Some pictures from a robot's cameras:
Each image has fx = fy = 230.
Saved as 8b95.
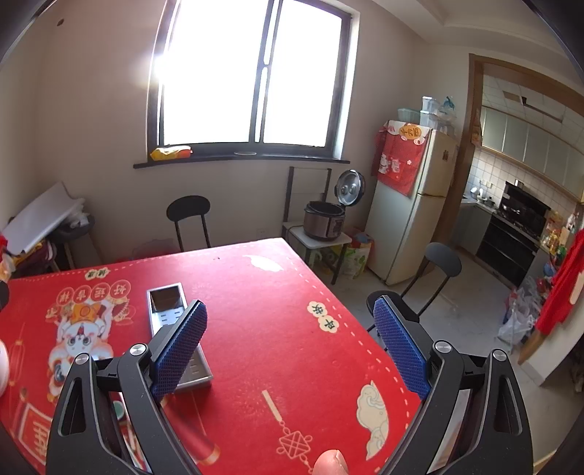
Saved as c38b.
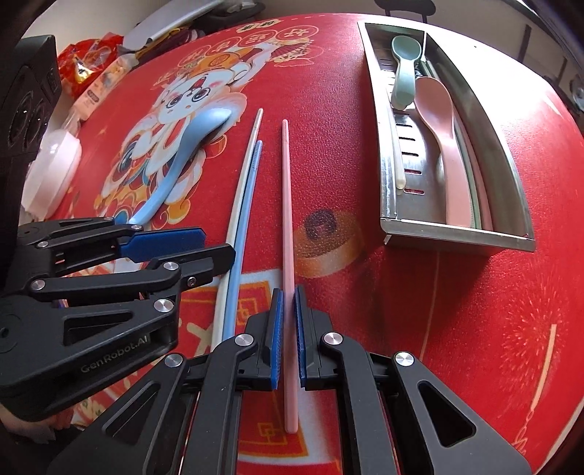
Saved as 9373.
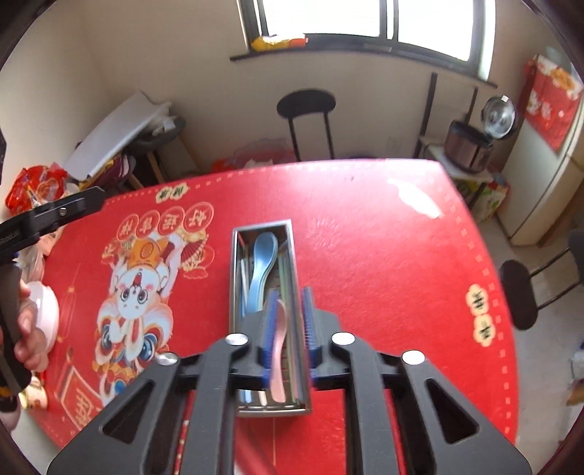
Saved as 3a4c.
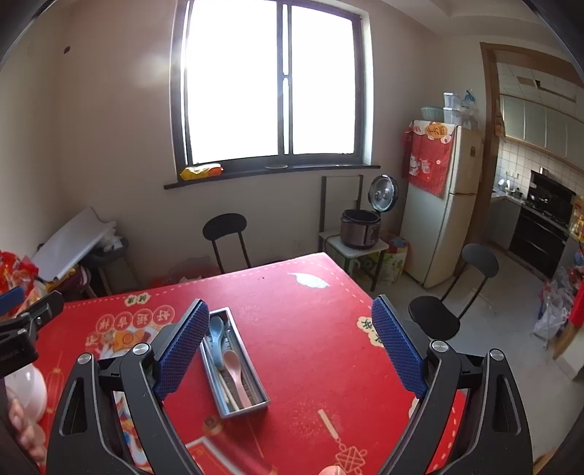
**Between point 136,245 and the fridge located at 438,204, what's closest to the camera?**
point 136,245

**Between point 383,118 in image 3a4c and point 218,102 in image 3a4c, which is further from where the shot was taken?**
point 383,118 in image 3a4c

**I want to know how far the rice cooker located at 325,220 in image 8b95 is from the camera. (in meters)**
1.43

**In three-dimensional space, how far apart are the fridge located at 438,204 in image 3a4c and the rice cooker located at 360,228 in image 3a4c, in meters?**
0.71

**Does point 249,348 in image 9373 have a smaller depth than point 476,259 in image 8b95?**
Yes.

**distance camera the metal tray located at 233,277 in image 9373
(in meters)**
0.32

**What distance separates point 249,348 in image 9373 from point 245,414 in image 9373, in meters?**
0.22

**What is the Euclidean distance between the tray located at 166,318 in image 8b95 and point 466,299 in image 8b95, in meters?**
2.55

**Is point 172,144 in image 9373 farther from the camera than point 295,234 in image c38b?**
Yes.

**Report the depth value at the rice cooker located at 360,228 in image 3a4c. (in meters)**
1.39

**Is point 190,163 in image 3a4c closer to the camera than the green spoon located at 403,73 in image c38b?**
No.

